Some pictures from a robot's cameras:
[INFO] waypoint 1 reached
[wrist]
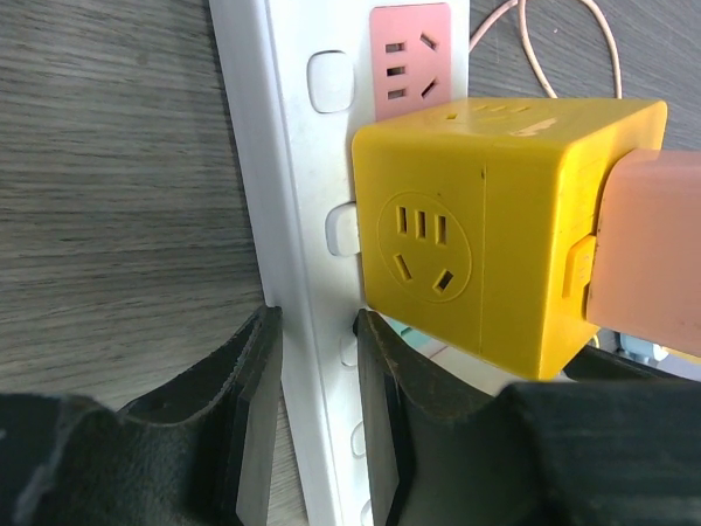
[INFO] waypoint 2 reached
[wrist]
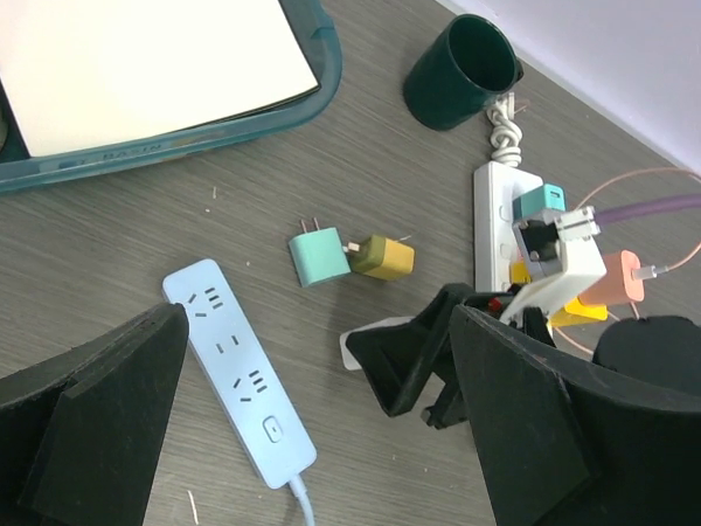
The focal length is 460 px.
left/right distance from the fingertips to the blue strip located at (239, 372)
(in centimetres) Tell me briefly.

I'd say 6.0 centimetres to the left.

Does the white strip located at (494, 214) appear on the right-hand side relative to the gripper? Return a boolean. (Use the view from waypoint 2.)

True

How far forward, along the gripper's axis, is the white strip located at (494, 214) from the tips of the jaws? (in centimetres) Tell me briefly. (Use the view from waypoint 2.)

About 25.7 centimetres, forward only.

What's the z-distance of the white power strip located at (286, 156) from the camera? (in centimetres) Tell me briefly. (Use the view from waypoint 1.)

Estimated at 12.0 centimetres.

